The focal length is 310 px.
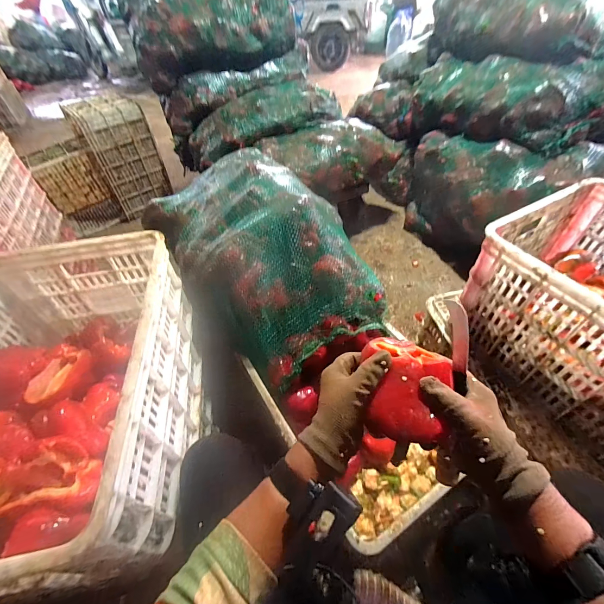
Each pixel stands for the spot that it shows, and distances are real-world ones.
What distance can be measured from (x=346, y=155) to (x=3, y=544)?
1332mm

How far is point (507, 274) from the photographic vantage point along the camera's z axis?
1.868 feet

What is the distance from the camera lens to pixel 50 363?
564mm

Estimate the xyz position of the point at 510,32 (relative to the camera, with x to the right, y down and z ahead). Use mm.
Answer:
(712, -917, 1050)

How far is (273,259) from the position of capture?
2.310 feet

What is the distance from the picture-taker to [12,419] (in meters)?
0.483

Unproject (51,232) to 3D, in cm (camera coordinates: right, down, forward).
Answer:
(-89.0, -24.8, 109.5)

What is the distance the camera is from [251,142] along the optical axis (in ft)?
4.228

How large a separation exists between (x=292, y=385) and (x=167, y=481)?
32.0 cm

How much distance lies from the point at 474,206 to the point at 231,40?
1236mm

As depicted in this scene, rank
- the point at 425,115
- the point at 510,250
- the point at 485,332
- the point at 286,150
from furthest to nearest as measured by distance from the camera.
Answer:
1. the point at 425,115
2. the point at 286,150
3. the point at 485,332
4. the point at 510,250

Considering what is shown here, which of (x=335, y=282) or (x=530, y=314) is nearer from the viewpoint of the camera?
(x=530, y=314)

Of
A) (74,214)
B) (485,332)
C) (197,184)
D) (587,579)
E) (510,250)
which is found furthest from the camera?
(74,214)

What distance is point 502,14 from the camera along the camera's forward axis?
1063 mm

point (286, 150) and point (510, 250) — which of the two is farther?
point (286, 150)

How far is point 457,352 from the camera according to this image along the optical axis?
1.081 feet

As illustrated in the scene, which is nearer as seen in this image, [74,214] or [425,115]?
[425,115]

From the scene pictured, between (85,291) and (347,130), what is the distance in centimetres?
111.4

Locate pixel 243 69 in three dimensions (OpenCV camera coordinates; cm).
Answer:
(-27.3, -107.7, 142.6)

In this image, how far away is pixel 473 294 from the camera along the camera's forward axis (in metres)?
0.664

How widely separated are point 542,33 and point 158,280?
1350mm

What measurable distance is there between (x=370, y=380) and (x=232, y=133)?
125.3cm

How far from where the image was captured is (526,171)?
1.009 m
